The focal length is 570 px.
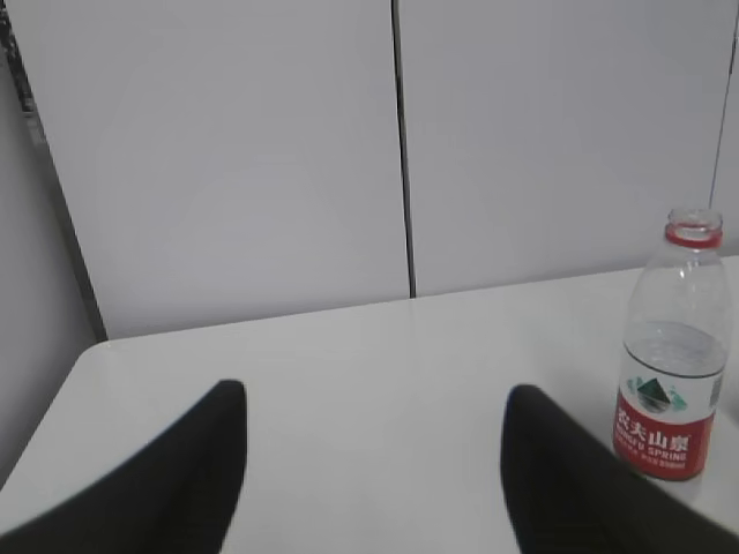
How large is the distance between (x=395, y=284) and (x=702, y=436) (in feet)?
1.292

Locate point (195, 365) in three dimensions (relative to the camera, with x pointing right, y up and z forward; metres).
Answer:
(-0.196, -0.121, 0.644)

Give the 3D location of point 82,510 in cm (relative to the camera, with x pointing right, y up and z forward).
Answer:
(-3.6, -3.2, 7.1)

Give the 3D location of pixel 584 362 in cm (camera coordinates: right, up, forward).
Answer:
(21.5, -10.5, 57.1)

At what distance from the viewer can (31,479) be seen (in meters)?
0.500

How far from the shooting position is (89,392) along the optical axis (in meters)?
0.616

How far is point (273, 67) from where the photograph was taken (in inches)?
23.11

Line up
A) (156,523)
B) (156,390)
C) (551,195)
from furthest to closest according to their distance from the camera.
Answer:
(551,195)
(156,390)
(156,523)

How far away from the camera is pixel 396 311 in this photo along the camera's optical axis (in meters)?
0.707

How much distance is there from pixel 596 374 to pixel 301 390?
0.290 metres

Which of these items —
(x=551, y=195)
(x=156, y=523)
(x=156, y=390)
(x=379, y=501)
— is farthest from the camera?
(x=551, y=195)

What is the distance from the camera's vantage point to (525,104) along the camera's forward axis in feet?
2.109

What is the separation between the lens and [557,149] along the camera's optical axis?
0.674 meters

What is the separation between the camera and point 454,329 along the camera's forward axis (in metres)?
0.654

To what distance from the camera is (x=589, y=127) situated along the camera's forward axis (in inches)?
26.31

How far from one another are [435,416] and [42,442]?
1.229 feet

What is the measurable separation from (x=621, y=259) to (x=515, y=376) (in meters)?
0.294

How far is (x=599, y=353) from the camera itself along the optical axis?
58.4cm

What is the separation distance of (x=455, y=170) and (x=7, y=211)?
47.6cm

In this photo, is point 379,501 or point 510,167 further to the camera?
point 510,167

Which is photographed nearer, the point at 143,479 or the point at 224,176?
the point at 143,479

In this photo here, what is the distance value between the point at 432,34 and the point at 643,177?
32.6 cm

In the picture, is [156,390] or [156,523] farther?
[156,390]
